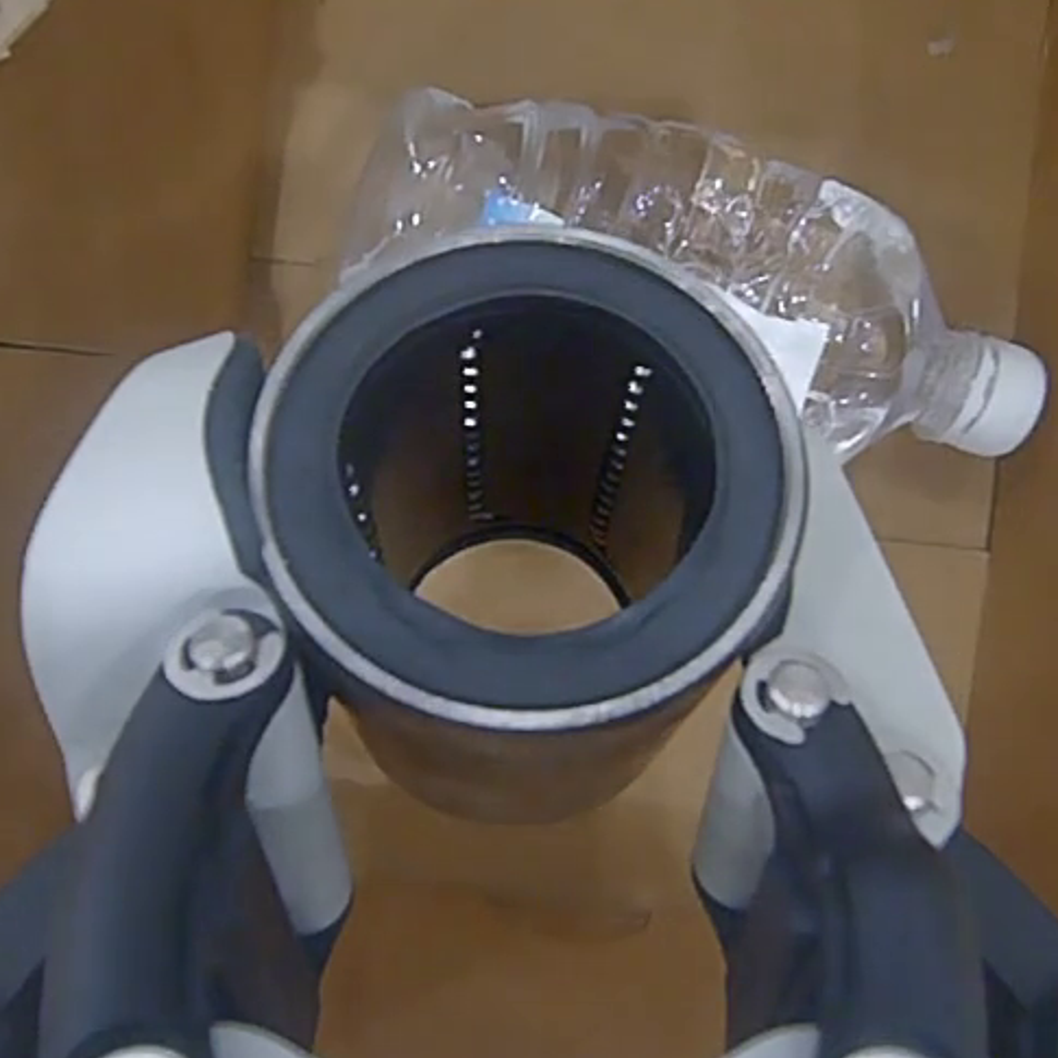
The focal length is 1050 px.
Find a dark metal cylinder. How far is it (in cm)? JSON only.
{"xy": [509, 385], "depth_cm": 12.2}
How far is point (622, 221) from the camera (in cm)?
25.3
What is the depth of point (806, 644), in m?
0.097
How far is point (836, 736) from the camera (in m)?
0.088
